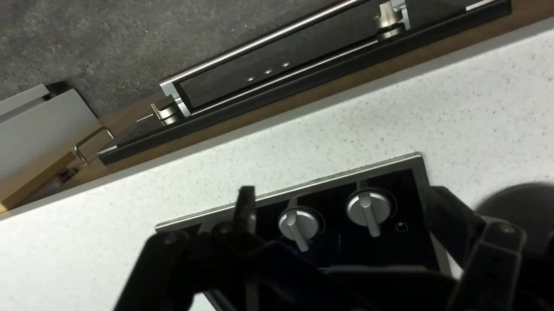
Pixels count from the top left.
How far does the camera sit from the cooktop @ <415, 245>?
=> Roughly 34.3 cm from the viewpoint.
Which of the two, the point at <175, 207> or the point at <122, 155>, is further from the camera?
=> I think the point at <122, 155>.
At what distance from the camera does the point at <133, 86> appear?
=> Approximately 129.1 cm.
What's the z-distance of the point at <200, 178> from the camera?
=> I'd say 33.8 cm.
Between the point at <15, 201> and the point at <36, 118>, which is further from where the shot was taken?
=> It's the point at <36, 118>.
the depth at the point at <417, 125>?
=> I'd estimate 28.0 cm.
How far off is the point at <417, 125> from the cooktop @ <415, 245>?
=> The distance is about 14.1 cm.
